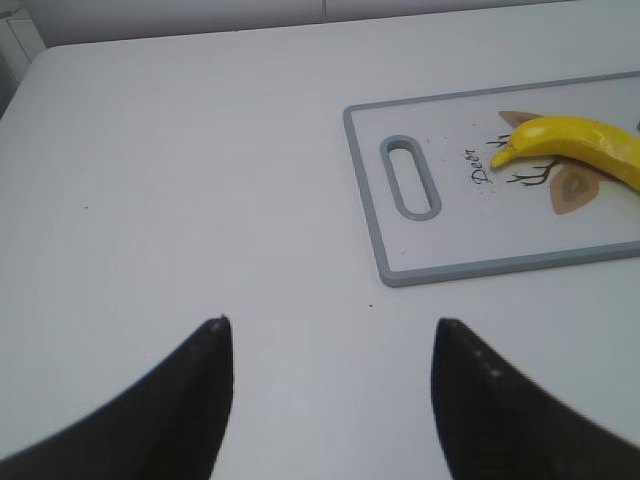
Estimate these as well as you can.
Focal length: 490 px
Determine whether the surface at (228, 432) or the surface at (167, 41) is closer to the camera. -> The surface at (228, 432)
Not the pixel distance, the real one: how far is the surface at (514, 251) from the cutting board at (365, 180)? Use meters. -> 0.147 meters
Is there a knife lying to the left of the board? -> No, the table to the left of the board is empty.
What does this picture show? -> A yellow banana lies on a white cutting board with a grey rim, on a plain white table, with the dark tips of a gripper in the foreground.
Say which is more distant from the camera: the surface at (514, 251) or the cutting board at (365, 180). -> The cutting board at (365, 180)
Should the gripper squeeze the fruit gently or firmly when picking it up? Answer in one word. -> Gently
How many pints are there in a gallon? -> There are eight pints in a gallon.
